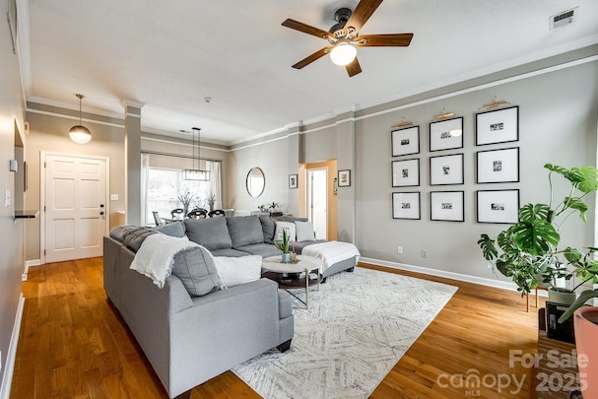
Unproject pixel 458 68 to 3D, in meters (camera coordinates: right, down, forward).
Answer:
(2.17, -1.79, 3.68)

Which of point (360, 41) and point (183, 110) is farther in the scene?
point (183, 110)

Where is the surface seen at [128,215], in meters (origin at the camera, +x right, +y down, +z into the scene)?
(-2.99, 0.27, 4.69)

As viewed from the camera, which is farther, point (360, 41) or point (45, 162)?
point (45, 162)

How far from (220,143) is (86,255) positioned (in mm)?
4383

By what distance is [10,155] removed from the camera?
214 cm

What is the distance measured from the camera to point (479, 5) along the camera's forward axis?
2.45 m

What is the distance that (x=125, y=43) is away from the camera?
2990 millimetres

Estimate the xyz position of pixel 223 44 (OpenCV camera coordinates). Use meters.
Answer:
(-0.86, -1.75, 3.02)

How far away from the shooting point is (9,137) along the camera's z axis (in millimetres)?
2038

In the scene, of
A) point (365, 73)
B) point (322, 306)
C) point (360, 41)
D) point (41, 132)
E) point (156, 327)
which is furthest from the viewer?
point (41, 132)

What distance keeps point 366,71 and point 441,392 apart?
3605 mm

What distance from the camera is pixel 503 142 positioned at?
3.58 meters

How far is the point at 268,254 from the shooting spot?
396cm

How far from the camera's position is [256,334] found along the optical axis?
192 centimetres

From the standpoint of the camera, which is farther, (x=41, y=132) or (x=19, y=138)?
(x=41, y=132)

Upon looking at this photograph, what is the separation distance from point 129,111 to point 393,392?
5.56 meters

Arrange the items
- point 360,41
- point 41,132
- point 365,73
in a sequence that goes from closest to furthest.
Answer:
point 360,41 → point 365,73 → point 41,132

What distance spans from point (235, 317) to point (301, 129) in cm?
508

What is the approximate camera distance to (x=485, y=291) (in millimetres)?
3529

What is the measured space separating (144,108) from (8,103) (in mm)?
3484

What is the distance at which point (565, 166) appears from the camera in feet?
10.4

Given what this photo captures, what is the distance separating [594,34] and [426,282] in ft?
11.2
